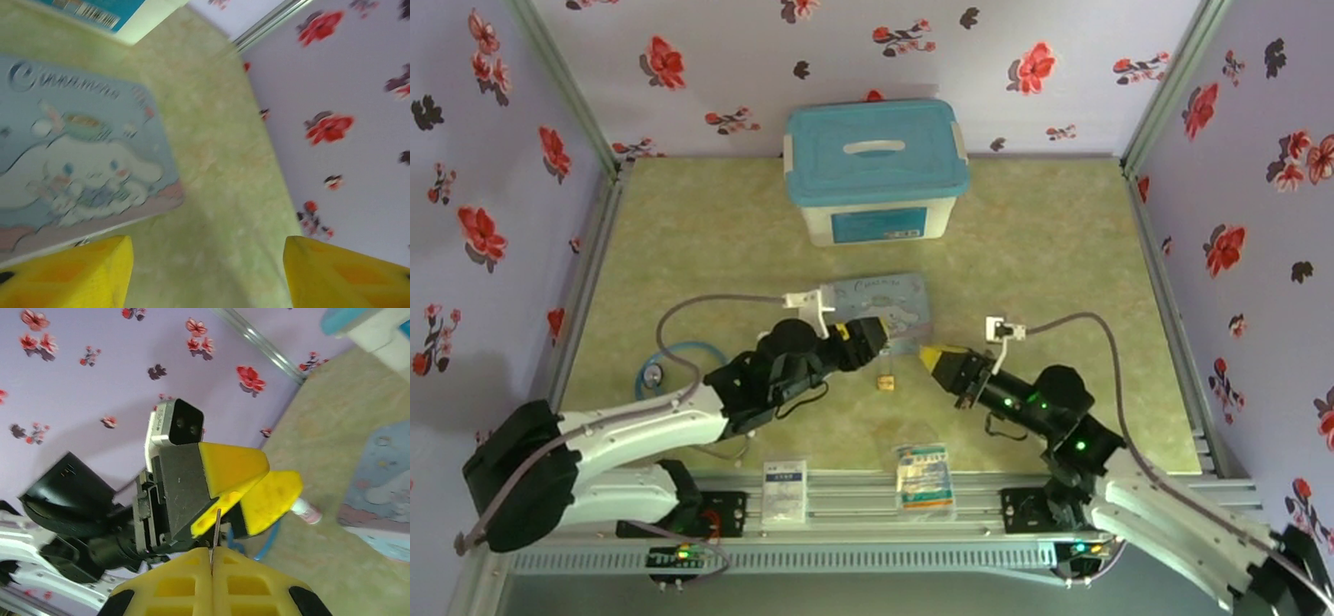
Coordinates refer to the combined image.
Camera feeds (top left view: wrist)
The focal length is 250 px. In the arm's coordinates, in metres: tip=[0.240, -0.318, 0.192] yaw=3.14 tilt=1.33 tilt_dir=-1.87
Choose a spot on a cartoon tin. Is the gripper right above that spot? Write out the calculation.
Cartoon tin: at (77, 161)
Going straight down, the gripper lands at: (31, 289)
Offset right in the image ≈ -0.026 m (measured parallel to the ground, though from here the point appears right of the landing spot)
Offset up in the image ≈ 0.067 m
Image right, in the arm's axes = (cos(yaw), sin(yaw)) = (cos(3.14), sin(3.14)) = (-1.000, 0.002)
Image up, in the arm's axes = (-sin(yaw), cos(yaw)) = (-0.002, -1.000)
Move = offset right × image right + offset up × image up = -0.026 × (-1.000, 0.002) + 0.067 × (-0.002, -1.000) = (0.026, -0.067) m
New position = tip + move = (0.240, -0.318) + (0.026, -0.067) = (0.266, -0.385) m
Distance to move = √(0.026² + (-0.067)²) = 0.072 m
Lined up (within 0.02 m)? 0.072 ≥ 0.02, so no
